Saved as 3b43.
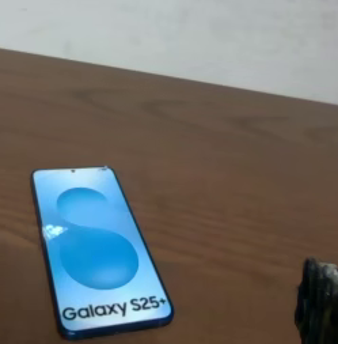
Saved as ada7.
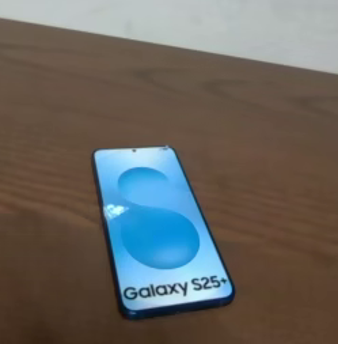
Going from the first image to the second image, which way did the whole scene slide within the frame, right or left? right
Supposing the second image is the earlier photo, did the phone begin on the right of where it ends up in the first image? yes
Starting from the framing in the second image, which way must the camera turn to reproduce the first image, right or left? right
